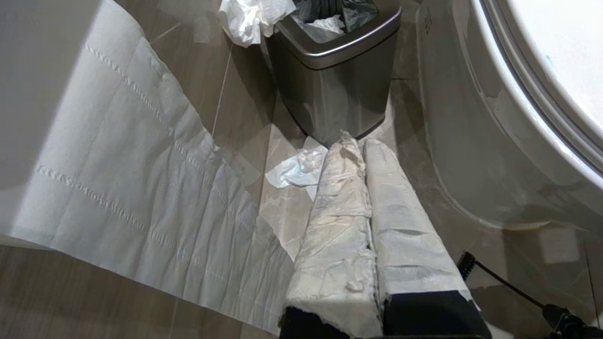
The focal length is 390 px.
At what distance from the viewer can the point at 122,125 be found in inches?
6.76

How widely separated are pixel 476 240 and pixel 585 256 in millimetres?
188

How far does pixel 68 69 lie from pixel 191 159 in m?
0.09

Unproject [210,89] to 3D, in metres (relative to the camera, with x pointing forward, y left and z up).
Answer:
(0.501, 0.115, 0.103)

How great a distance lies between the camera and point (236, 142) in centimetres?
61.2

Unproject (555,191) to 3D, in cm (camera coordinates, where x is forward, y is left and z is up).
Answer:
(34.5, -24.1, -2.1)

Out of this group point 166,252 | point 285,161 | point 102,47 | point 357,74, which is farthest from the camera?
point 285,161

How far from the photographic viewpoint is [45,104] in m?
0.14

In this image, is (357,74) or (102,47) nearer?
(102,47)

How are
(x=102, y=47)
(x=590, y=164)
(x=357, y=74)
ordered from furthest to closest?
(x=357, y=74) > (x=590, y=164) > (x=102, y=47)

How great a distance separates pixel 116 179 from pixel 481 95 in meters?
0.36

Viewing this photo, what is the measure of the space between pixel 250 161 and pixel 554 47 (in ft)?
1.62

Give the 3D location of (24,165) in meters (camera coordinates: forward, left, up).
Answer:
(0.137, 0.095, 0.001)

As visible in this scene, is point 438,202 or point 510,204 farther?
point 438,202

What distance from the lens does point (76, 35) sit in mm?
151

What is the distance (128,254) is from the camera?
0.19m

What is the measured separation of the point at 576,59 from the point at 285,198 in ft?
1.76

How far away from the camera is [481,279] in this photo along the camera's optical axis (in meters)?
0.64

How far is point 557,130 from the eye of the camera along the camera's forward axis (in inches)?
12.03

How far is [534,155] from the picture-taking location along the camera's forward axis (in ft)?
1.10

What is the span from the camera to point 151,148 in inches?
7.62

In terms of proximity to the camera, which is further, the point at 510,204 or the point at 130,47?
the point at 510,204

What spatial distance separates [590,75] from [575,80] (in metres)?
0.01
